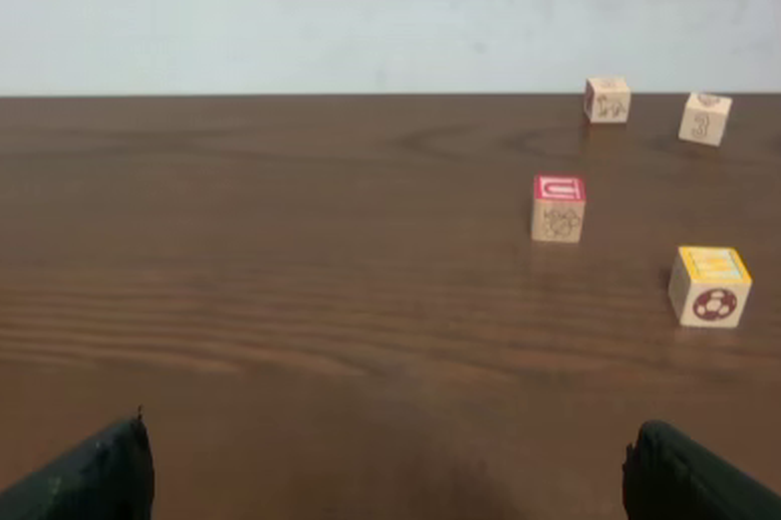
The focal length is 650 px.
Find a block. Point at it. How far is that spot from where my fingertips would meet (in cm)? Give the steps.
Where the fingertips would meet: pixel (383, 455), depth ≈ 9.5 cm
Block: pixel (709, 290), depth ≈ 32.5 cm
Forward = object depth - fingertip depth = 32.5 - 9.5 = 23.0 cm
Right of the fingertips ≈ 16.1 cm
Down from the fingertips ≈ -0.1 cm
Distance = sqrt(forward^2 + right^2 + down^2) = sqrt(23.0^2 + 16.1^2 + (-0.1)^2) = 28.1 cm
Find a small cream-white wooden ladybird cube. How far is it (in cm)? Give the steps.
Pixel: (703, 121)
Edge pixels: (700, 141), (710, 94)
Size in the image = sqrt((710 - 700)^2 + (141 - 94)^2) = 48 px
Physical size ≈ 3.6 cm
Distance from the camera = focal length * physical size / size in the image = 650 * 3.6 / 48 = 48.8 cm
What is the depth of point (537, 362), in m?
0.323
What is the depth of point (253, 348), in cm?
33.8
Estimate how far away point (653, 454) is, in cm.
8.8
